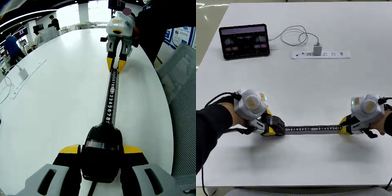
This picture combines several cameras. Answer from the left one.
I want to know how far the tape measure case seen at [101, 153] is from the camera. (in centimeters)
6.8
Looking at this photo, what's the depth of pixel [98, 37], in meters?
0.651
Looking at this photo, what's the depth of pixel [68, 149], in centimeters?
8.7
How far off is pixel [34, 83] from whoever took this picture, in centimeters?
28.8
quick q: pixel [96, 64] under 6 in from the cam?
no
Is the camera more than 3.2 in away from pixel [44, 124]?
yes
